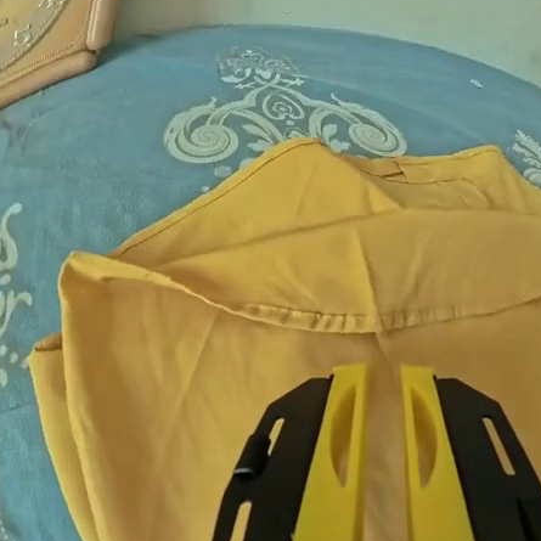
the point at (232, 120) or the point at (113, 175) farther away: The point at (232, 120).
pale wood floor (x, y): Not visible.
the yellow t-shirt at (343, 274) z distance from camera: 9.0in.
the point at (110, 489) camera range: 6.3in.
